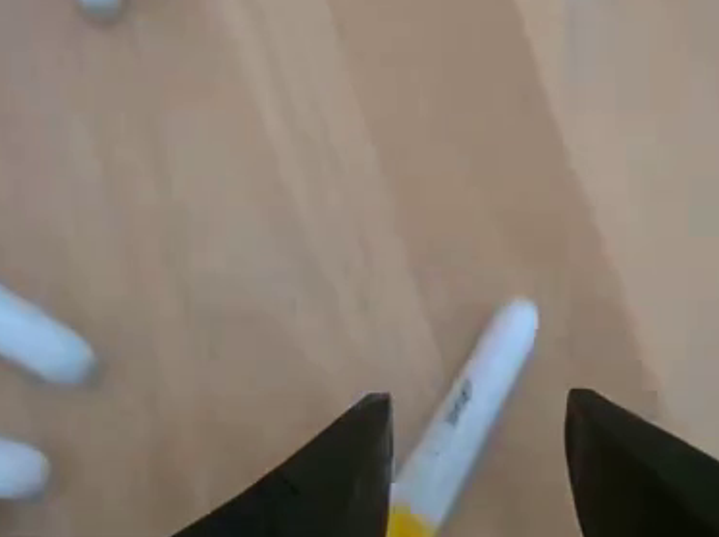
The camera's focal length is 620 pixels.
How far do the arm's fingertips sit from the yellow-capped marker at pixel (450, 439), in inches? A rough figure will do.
1 in
